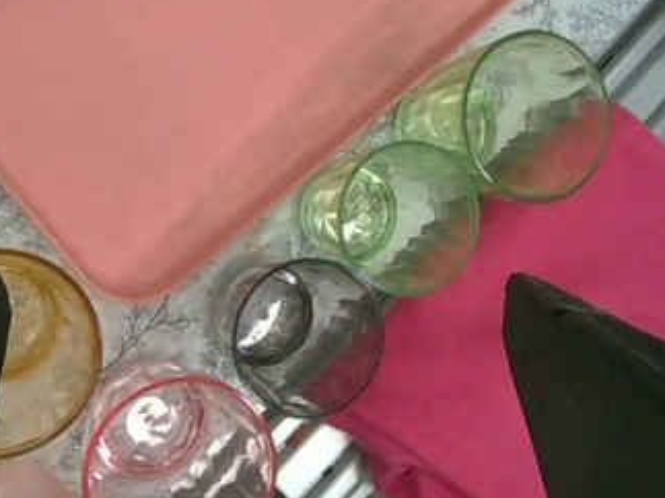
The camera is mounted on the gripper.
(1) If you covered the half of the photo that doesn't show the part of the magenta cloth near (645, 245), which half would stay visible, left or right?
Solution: right
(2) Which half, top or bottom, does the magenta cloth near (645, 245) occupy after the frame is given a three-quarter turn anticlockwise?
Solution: bottom
